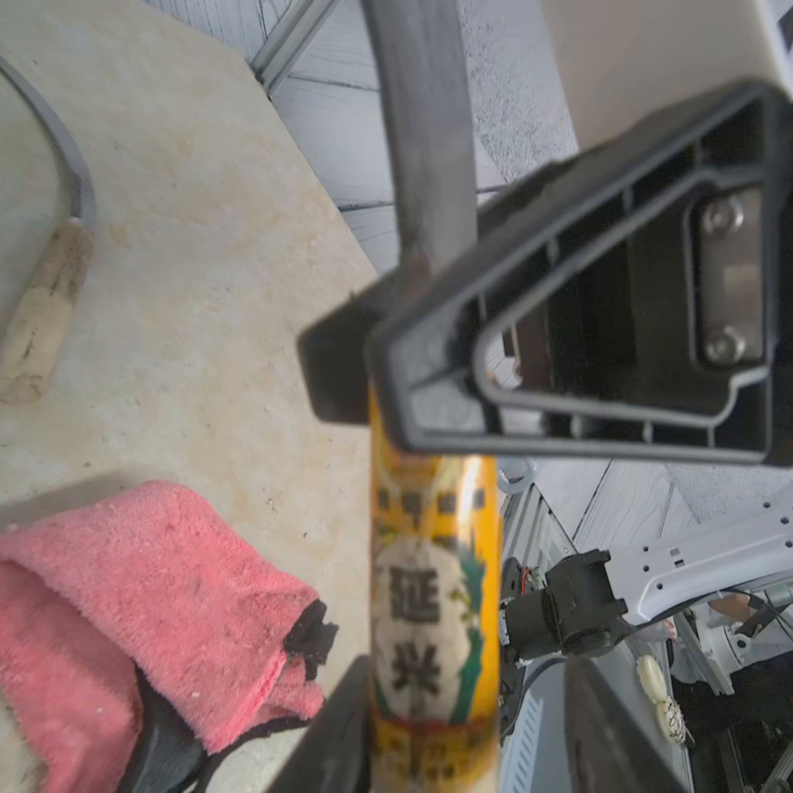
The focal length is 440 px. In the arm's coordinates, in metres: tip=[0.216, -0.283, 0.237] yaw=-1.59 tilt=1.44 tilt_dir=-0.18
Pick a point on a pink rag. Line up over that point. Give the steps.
Pink rag: at (121, 619)
Spot straight below the gripper: below the picture
Offset right in the picture ≈ -0.029 m
Offset up in the picture ≈ 0.054 m
Picture right, in the arm's axes = (cos(yaw), sin(yaw)) = (cos(-1.59), sin(-1.59)) = (-0.019, -1.000)
Picture up, in the arm's axes = (-sin(yaw), cos(yaw)) = (1.000, -0.019)
Move = offset right × picture right + offset up × picture up = -0.029 × (-0.019, -1.000) + 0.054 × (1.000, -0.019) = (0.055, 0.028) m
Goal = tip + move = (0.216, -0.283) + (0.055, 0.028) = (0.271, -0.255) m
Distance to move = √(0.055² + 0.028²) = 0.062 m
Lined up already (within 0.02 m)? 0.062 ≥ 0.02, so no
